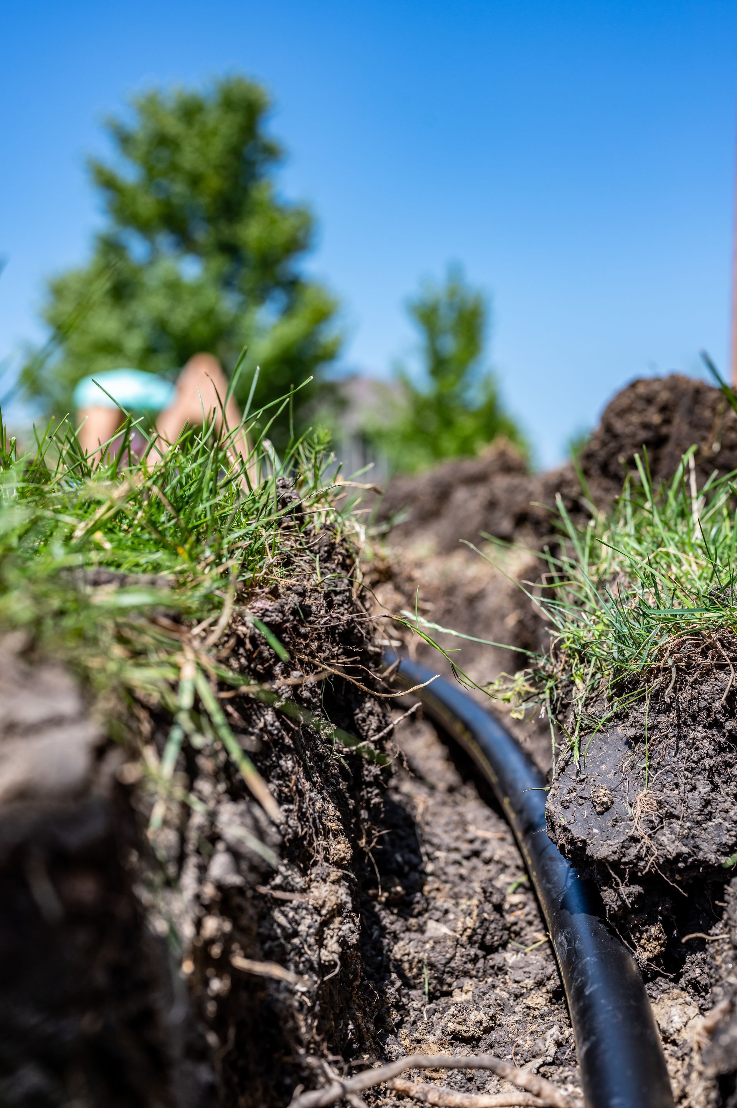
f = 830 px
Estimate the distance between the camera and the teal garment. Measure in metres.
2.728 meters
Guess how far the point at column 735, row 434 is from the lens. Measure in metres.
1.141 meters
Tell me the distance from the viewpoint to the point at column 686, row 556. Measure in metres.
0.920 meters
